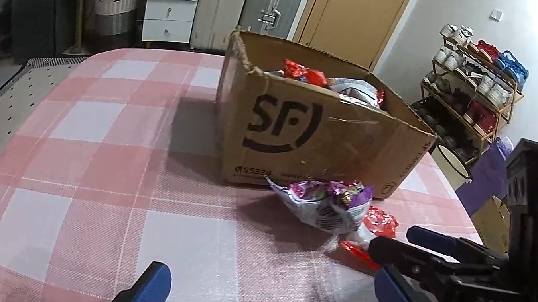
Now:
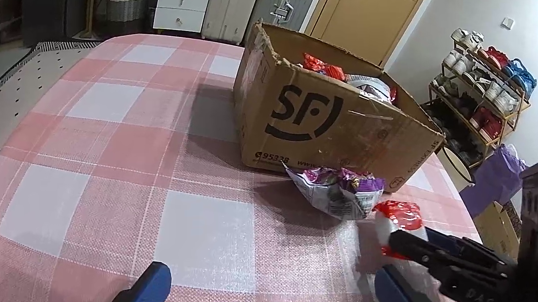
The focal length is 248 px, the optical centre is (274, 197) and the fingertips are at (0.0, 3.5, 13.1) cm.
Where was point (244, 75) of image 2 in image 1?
[223, 86]
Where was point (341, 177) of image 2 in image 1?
[331, 191]
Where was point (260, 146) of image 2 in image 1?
[239, 160]
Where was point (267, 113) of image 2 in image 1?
[242, 126]
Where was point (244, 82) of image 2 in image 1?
[223, 93]
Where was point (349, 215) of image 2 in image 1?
[341, 228]
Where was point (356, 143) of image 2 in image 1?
[342, 151]
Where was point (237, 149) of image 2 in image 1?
[217, 164]
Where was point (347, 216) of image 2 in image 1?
[338, 229]
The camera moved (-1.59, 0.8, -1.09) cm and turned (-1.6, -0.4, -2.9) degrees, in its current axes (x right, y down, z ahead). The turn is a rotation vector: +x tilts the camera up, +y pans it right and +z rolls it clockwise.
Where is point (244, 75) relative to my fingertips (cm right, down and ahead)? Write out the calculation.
In image 1: (223, 86)
Lens distortion: too large to triangulate
Estimated depth: about 29.2 cm
Right of the camera: about -3.9 cm
Down from the camera: about -15.9 cm
From the fingertips = (right, down, depth) - fingertips = (-3.9, -15.9, 29.2) - (0.0, 3.5, 13.1) = (-3.9, -19.4, 16.1) cm
Between the fingers? no
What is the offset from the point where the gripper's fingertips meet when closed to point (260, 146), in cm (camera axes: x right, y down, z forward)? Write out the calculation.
In image 1: (239, 160)
Lens distortion: small
Without the rotation = (239, 160) rotated by (1.6, 0.4, 2.9) degrees = (243, 151)
Disparity in x = 243 - 260 = -17 px
Pixels from centre = 243 - 274 = -31 px
Depth = (focal length * move right - pixels from centre * move ahead) / disparity = (248 * (-1.59) - (-31) * (-1.09)) / (-17) = (-394.32 - 33.79) / (-17) = -428.11 / (-17) = 25.2 cm
Right of the camera: about -1.5 cm
Down from the camera: about -5.4 cm
From the fingertips = (right, down, depth) - fingertips = (-1.5, -5.4, 25.2) - (0.0, 3.5, 13.1) = (-1.5, -8.9, 12.1) cm
Between the fingers? no
